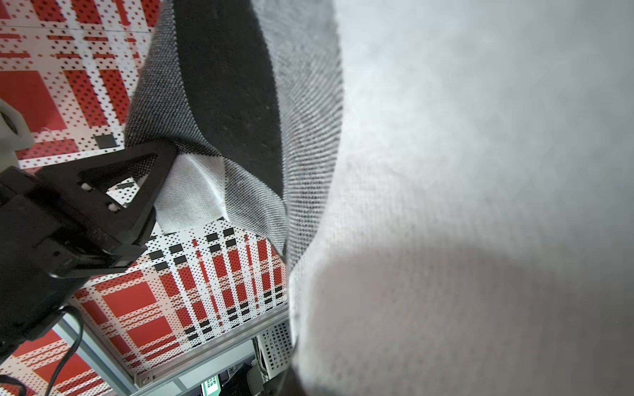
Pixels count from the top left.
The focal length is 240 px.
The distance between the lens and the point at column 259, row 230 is 22.5 centimeters.
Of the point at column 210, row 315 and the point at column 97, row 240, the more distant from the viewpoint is the point at column 210, row 315.
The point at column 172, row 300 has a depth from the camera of 57.9 centimeters.
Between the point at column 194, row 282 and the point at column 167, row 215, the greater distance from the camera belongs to the point at column 194, row 282.
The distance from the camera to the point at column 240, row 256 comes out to 61.6 centimeters.
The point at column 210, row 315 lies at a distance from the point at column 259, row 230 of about 57.4 centimeters.
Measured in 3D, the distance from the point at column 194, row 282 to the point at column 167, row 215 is 43.0 centimeters.
